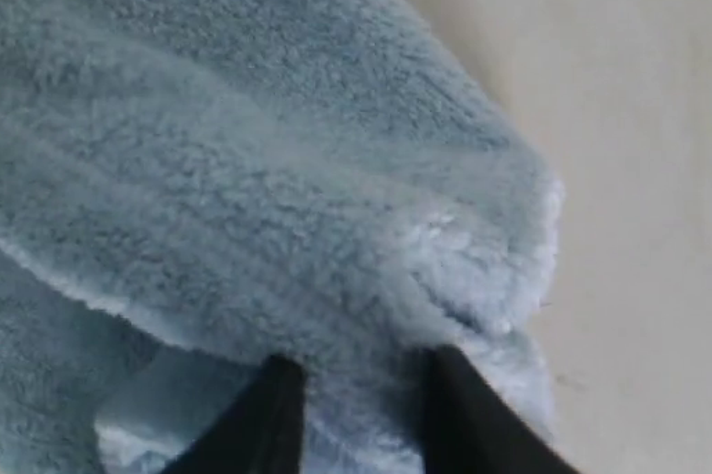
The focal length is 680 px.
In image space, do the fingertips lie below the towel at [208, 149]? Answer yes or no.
yes
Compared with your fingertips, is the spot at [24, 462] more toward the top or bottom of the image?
bottom
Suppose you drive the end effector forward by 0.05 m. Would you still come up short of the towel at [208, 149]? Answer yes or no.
no
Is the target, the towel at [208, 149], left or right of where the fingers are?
left
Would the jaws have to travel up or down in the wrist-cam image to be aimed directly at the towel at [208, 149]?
up
